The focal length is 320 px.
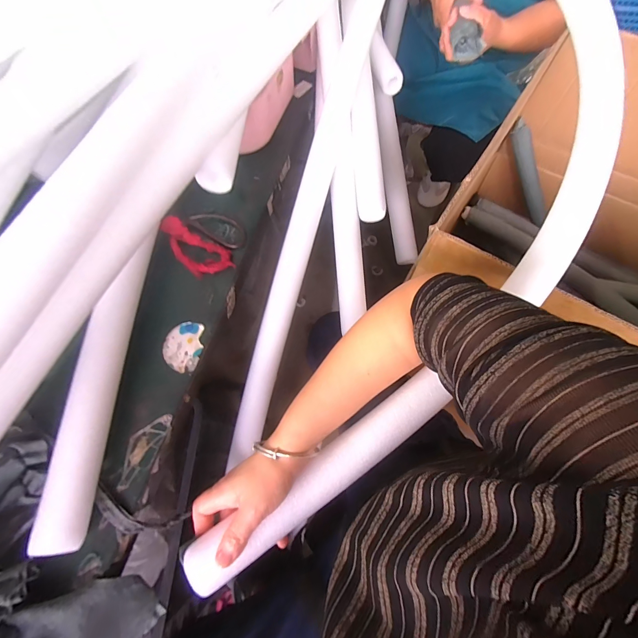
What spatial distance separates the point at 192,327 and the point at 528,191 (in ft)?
2.857

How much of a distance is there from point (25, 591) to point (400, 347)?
43.9cm

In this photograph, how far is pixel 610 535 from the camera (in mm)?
124

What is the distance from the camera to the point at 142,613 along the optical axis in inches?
14.13

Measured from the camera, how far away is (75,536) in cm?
33.1

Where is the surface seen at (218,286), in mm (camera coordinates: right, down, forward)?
(-144, -45, 457)

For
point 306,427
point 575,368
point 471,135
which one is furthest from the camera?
point 471,135

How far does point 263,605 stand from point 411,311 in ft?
1.687

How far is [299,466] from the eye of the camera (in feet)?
1.006

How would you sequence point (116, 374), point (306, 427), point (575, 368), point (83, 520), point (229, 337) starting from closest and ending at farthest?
point (575, 368) < point (306, 427) < point (83, 520) < point (116, 374) < point (229, 337)

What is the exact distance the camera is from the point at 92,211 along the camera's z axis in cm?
26.8

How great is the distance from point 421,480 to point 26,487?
418 millimetres

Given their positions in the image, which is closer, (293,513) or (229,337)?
(293,513)

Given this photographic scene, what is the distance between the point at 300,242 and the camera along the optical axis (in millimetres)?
493

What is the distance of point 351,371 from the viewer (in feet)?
0.988

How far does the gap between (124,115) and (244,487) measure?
1.151ft

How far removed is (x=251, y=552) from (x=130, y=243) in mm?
316

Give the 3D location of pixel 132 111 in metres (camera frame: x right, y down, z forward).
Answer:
(-0.166, -0.186, 0.291)

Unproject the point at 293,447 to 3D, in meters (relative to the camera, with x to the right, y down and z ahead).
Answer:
(-0.024, 0.123, 0.299)

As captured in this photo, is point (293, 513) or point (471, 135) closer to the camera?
point (293, 513)

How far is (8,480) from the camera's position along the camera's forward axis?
34.7 centimetres

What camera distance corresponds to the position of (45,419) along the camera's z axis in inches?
15.79

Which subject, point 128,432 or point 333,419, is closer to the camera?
point 333,419
